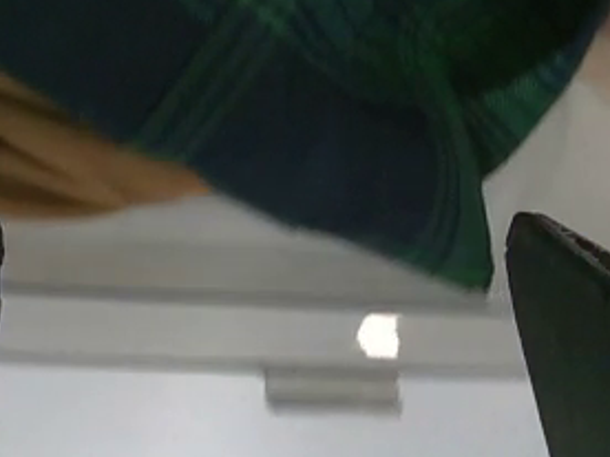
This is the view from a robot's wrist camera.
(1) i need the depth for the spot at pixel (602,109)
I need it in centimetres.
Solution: 32.5 centimetres
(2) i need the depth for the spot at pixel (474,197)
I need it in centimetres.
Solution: 24.2 centimetres
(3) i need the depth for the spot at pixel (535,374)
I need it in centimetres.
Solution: 13.9 centimetres
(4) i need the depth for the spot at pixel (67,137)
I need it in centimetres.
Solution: 23.4 centimetres
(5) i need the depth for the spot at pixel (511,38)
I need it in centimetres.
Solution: 26.6 centimetres
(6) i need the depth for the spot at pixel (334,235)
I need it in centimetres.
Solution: 22.7 centimetres
